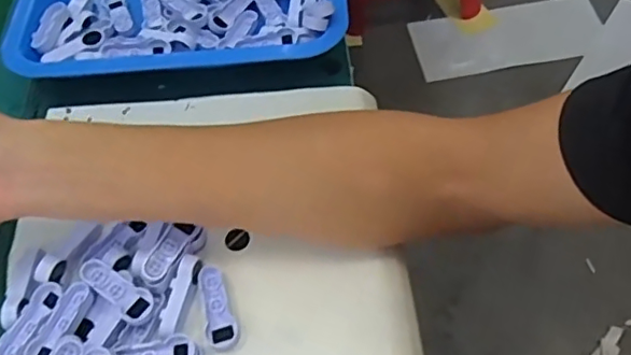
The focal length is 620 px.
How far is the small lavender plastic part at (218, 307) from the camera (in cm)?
36.2
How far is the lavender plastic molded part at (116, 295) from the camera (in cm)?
35.5
